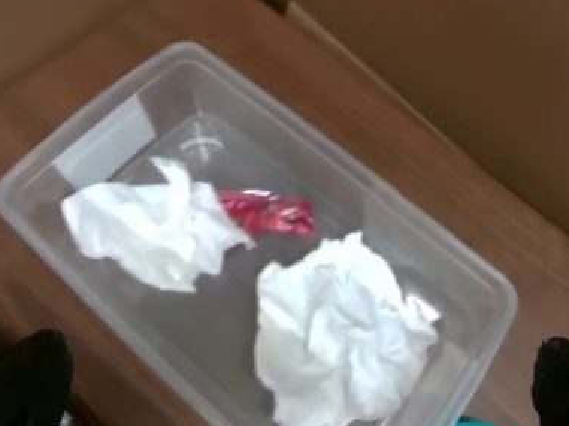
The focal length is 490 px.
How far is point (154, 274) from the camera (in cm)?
37.1
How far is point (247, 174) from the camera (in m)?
0.45
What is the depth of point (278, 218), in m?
0.41
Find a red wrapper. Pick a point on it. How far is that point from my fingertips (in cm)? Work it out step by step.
Where the fingertips would meet: pixel (299, 357), depth ≈ 9.5 cm
Red wrapper: pixel (269, 211), depth ≈ 40.5 cm
Forward = object depth - fingertip depth = 40.5 - 9.5 = 31.0 cm
Right of the fingertips ≈ -2.8 cm
Down from the fingertips ≈ -1.2 cm
Distance = √(forward² + right² + down²) = √(31.0² + (-2.8)² + (-1.2)²) = 31.1 cm
